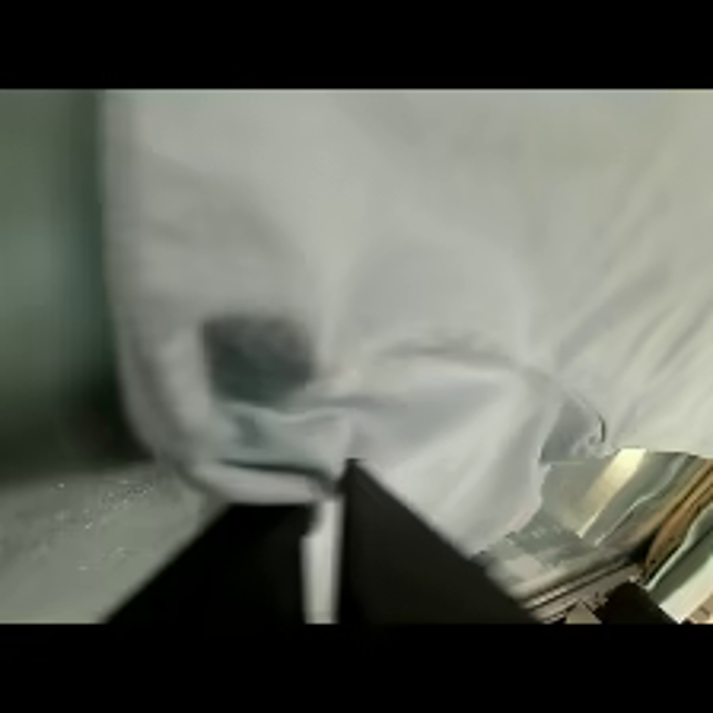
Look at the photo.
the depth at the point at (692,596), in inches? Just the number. 28.8
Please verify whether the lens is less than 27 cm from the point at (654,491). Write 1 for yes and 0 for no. 0
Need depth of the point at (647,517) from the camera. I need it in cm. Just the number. 60.5
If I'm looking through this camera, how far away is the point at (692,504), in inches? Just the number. 26.7
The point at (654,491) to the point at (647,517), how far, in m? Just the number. 0.051
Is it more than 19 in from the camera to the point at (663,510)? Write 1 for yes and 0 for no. 1
